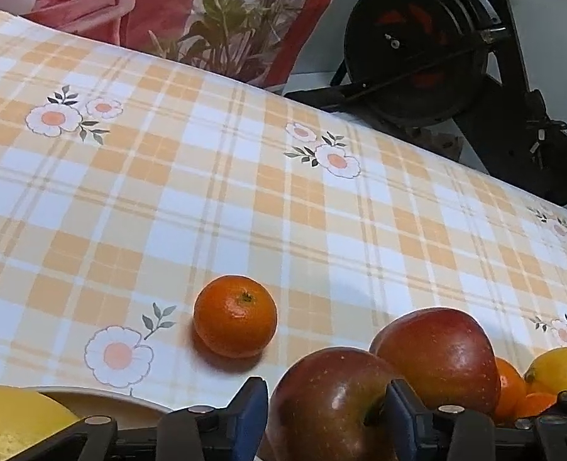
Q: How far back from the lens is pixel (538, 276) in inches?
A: In this image, the depth of pixel (538, 276) is roughly 14.1 in.
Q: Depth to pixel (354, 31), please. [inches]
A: The distance from the camera to pixel (354, 31) is 54.3 in.
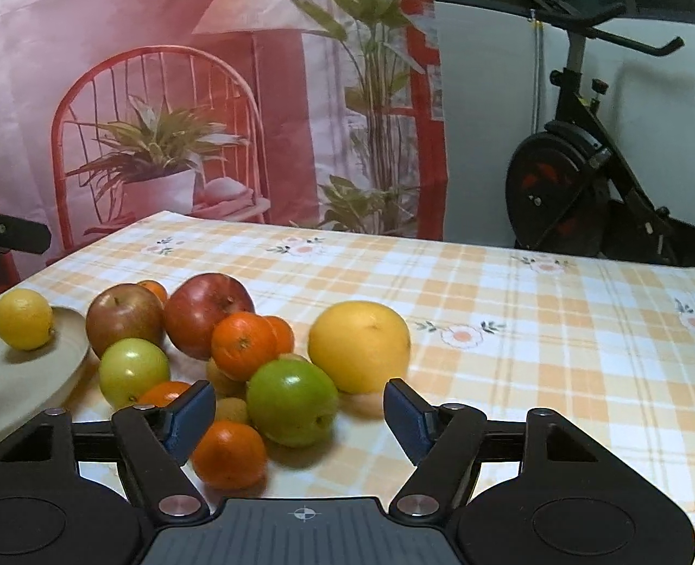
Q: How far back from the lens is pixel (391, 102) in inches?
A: In this image, the depth of pixel (391, 102) is roughly 34.6 in.
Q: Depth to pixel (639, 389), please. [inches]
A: The distance from the camera to pixel (639, 389) is 8.4 in.
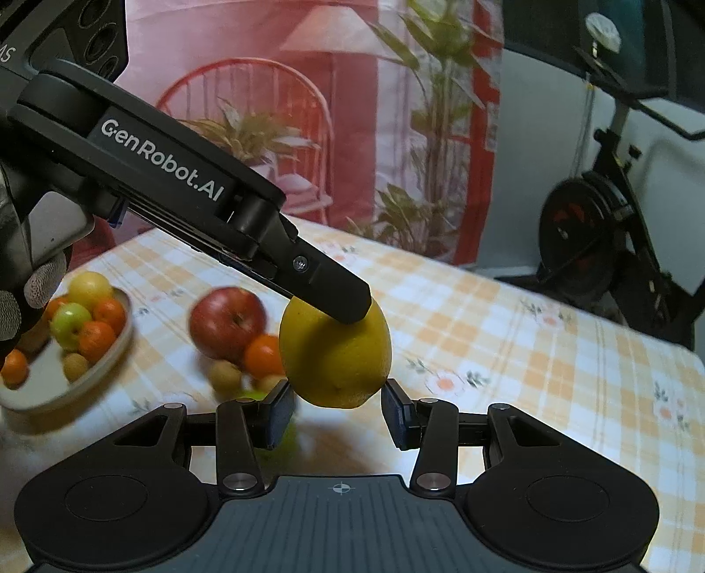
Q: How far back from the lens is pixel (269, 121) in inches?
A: In this image, the depth of pixel (269, 121) is roughly 24.0 in.
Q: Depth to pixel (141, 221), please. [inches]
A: The distance from the camera to pixel (141, 221) is 24.9 in.
